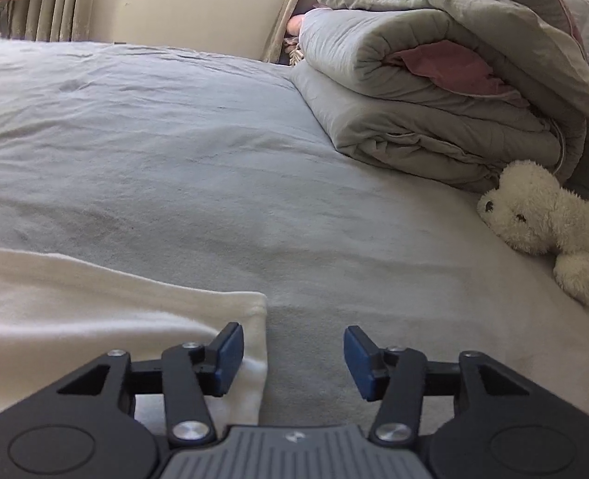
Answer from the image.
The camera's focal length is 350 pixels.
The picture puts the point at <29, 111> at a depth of 35 centimeters.
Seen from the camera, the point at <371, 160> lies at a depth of 46 centimeters.
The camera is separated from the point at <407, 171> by 47 centimeters.
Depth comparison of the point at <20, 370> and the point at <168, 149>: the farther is the point at <168, 149>.
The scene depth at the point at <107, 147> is 31 centimeters.
